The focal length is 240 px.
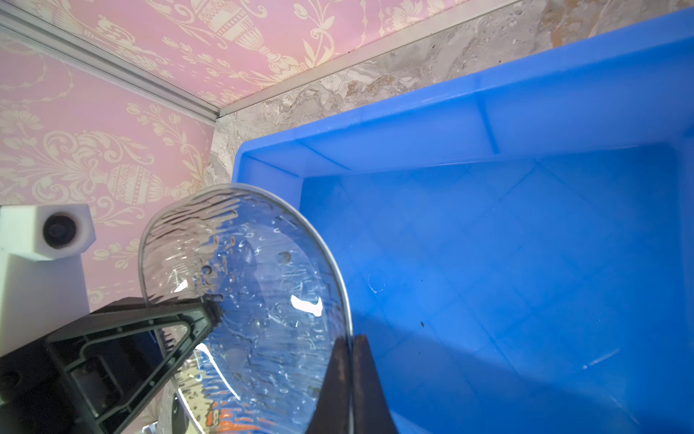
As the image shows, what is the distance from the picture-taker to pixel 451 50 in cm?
24.6

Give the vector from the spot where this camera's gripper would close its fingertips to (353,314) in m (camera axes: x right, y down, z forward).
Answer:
(0.006, 0.052, 0.165)

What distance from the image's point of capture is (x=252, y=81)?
48.3cm

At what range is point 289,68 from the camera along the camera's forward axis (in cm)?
42.2

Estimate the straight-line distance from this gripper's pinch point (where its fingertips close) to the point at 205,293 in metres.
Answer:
0.112

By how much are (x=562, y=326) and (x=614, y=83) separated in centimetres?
13.6

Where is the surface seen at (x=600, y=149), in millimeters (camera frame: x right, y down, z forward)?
(166, -38, 161)

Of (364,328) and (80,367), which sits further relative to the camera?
(364,328)

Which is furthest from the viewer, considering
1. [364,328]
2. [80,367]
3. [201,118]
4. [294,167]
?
[201,118]

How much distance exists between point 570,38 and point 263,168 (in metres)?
0.310

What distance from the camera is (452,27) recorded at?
261mm

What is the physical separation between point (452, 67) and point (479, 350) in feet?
0.788

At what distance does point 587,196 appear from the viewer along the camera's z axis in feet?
0.532

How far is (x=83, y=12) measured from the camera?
0.380 m

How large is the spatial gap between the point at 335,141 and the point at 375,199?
0.262 ft

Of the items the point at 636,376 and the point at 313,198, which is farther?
the point at 313,198

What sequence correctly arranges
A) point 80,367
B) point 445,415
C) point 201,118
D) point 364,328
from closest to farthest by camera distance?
point 80,367
point 445,415
point 364,328
point 201,118

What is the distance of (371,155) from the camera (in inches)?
9.05

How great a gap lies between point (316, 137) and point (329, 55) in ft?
0.764

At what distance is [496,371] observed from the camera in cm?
17.8

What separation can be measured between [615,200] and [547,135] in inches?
2.25

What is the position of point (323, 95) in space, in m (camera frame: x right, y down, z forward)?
(-0.038, -0.159, 0.357)

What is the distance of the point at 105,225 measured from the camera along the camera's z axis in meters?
0.502

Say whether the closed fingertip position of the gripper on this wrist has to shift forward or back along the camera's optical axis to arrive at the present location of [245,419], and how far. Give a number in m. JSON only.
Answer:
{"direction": "forward", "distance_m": 0.055}

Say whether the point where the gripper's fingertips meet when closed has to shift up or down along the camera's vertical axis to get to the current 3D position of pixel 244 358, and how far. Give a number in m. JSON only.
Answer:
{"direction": "down", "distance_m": 0.036}

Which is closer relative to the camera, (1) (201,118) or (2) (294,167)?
(2) (294,167)

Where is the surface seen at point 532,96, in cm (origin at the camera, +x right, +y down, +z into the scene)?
(9.5, -5.6, 12.6)
